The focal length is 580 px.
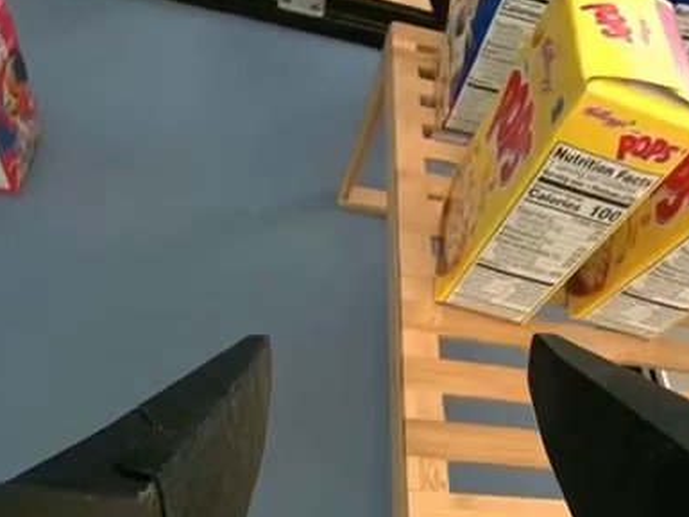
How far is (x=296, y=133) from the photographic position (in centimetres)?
54.9

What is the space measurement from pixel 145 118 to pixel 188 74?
7.6 cm

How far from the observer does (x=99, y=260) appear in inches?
16.71

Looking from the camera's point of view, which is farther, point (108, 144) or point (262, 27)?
point (262, 27)

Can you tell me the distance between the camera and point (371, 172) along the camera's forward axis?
544mm

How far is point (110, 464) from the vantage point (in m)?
0.060

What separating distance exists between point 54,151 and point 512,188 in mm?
402

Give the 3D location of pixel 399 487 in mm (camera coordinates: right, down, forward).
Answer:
(21, 87, 217)

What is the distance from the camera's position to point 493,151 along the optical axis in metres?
0.233

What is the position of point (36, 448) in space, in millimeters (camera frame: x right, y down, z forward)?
(-184, 114, 346)

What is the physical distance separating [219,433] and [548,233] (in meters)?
0.165

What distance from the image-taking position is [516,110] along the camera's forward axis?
217mm

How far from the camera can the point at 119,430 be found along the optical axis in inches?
2.70

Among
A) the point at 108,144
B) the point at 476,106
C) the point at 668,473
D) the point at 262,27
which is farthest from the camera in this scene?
the point at 262,27

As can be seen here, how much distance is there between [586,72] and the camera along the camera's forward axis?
0.544 ft

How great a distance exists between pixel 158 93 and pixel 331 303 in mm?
259

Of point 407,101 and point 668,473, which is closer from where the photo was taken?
point 668,473

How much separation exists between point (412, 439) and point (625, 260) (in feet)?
0.380

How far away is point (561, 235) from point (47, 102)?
1.498 feet

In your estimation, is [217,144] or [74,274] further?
[217,144]

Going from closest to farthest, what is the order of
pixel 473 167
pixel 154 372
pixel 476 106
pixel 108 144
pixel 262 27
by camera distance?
pixel 473 167
pixel 476 106
pixel 154 372
pixel 108 144
pixel 262 27

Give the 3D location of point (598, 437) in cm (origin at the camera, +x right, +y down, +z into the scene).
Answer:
(3.7, 2.6, 8.2)

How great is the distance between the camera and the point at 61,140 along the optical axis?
47.8 cm
